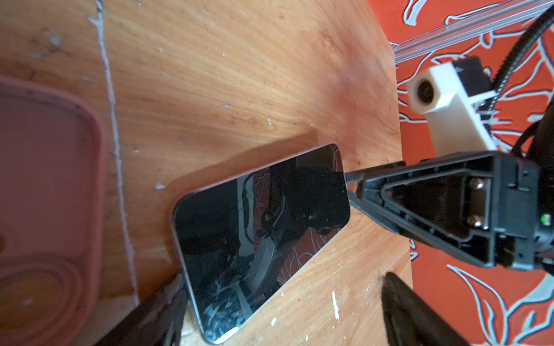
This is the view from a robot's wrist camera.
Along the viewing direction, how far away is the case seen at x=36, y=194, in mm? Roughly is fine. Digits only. 68
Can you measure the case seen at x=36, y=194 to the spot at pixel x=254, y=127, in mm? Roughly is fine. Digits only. 101
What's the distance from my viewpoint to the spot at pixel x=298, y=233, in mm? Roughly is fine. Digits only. 147
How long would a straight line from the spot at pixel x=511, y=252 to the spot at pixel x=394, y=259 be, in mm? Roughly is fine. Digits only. 287
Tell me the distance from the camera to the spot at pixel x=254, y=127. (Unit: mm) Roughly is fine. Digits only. 142
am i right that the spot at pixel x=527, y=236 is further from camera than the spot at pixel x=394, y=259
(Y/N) N
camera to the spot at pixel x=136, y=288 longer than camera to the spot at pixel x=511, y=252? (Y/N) N
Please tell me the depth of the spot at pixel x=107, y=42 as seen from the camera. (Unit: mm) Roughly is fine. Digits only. 84
